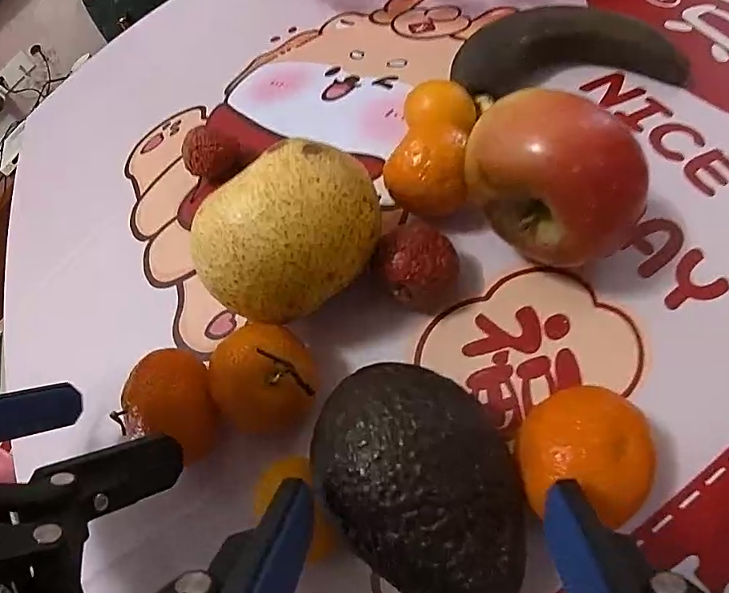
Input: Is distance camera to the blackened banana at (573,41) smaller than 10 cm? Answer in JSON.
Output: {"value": false}
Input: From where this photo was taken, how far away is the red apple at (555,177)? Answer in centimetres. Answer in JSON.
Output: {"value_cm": 13.9}
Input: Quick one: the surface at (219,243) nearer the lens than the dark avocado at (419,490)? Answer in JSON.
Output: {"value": false}
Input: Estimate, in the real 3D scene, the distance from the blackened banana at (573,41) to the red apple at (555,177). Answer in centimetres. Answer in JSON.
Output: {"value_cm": 13.8}
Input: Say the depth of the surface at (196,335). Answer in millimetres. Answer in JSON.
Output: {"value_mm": 218}
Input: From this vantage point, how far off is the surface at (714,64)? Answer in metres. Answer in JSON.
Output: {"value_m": 0.213}
